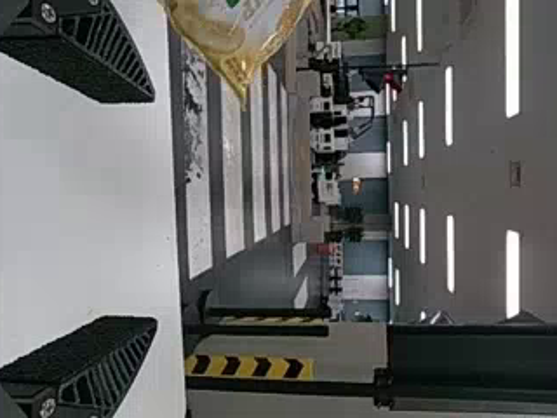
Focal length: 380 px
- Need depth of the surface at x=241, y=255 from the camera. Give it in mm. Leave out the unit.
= 3637
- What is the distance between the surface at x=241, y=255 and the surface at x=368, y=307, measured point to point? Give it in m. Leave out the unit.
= 8.084
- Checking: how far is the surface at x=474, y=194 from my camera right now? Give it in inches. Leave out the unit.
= 196.3
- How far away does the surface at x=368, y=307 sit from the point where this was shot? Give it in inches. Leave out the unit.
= 424.3
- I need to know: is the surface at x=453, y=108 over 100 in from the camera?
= Yes.
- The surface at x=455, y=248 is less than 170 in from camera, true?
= No.
